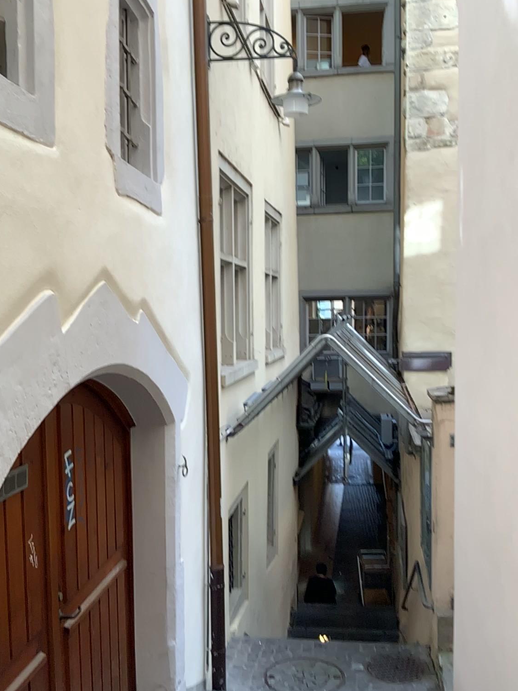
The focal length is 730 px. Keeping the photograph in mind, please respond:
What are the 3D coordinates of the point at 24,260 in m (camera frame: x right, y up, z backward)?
(-0.75, 0.27, -2.38)

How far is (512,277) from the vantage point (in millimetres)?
2885

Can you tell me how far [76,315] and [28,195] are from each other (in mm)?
579

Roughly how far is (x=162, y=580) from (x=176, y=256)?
1.98 metres

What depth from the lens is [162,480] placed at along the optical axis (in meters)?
4.38

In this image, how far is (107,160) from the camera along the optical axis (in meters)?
3.17

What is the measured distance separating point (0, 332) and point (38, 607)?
1439mm

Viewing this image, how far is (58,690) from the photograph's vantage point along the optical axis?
3308 mm

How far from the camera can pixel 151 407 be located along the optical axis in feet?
13.5

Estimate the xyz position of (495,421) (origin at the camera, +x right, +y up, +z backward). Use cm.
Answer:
(104, -34, -321)

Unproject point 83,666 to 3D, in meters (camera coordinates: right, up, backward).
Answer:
(-0.88, -1.59, -3.62)

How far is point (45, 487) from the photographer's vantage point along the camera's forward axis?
316 centimetres

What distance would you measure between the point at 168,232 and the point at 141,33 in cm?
110

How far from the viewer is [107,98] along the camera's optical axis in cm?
314

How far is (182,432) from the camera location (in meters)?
4.53

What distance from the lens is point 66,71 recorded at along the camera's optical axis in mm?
2746
